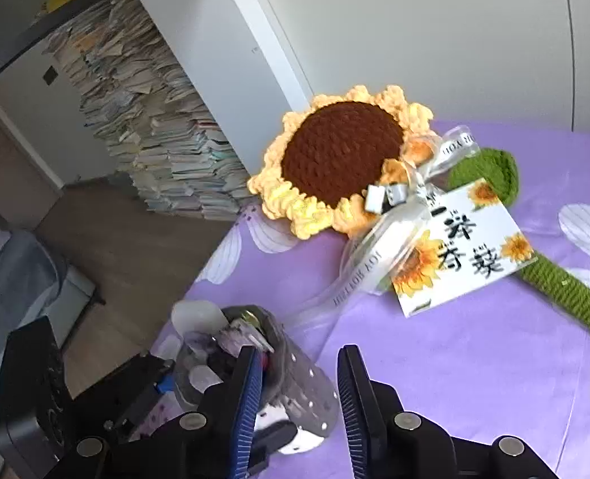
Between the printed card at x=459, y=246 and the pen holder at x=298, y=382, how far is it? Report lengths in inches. about 6.2 in
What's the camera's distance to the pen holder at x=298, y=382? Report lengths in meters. about 0.177 m
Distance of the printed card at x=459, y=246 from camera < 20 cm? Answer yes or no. no
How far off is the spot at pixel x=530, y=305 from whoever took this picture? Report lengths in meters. about 0.216 m
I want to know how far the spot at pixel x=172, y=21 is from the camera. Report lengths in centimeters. about 61.2 cm
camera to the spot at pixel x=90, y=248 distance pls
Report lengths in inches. about 72.9 in
